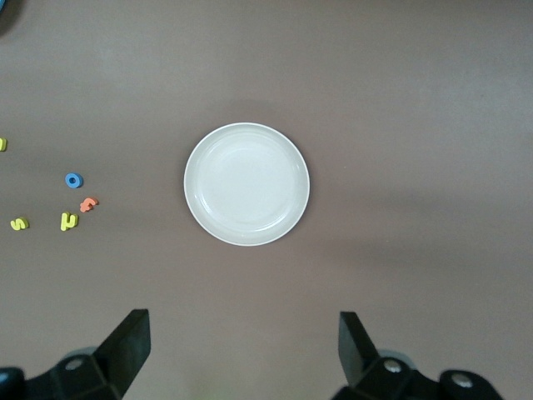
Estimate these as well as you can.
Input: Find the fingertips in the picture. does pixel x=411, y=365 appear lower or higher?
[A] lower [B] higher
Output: A
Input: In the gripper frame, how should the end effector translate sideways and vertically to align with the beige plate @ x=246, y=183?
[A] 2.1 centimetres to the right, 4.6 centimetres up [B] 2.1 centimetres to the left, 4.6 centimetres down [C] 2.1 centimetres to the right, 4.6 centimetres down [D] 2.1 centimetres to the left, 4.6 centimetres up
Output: D
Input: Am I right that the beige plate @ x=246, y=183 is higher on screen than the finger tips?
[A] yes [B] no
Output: A
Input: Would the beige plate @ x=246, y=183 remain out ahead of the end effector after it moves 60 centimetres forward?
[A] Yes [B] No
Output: B
